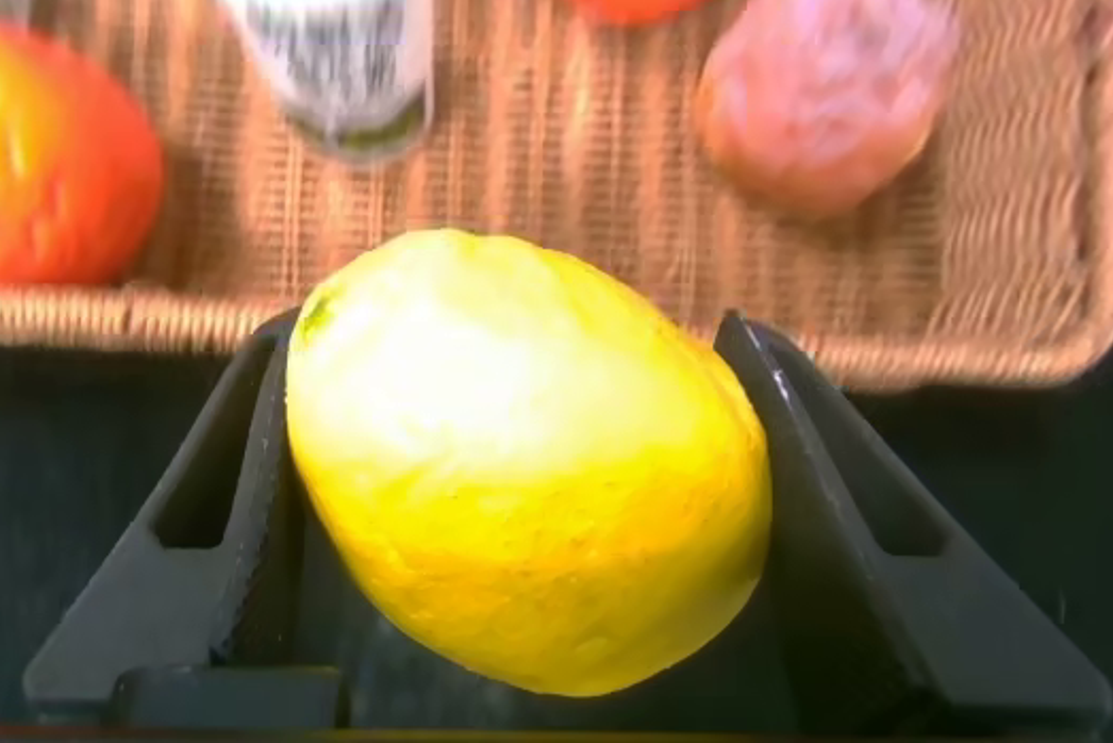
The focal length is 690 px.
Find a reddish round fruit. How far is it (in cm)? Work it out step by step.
Pixel: (824, 84)
Opposite edges: (706, 63), (939, 110)
Apparent size = sqrt((939 - 706)^2 + (110 - 63)^2) = 238 px
Real size ≈ 7.0 cm
Distance from the camera = focal length * real size / apparent size = 690 * 7.0 / 238 = 20.3 cm
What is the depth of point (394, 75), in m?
0.185
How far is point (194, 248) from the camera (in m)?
0.243
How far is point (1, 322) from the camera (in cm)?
17.9
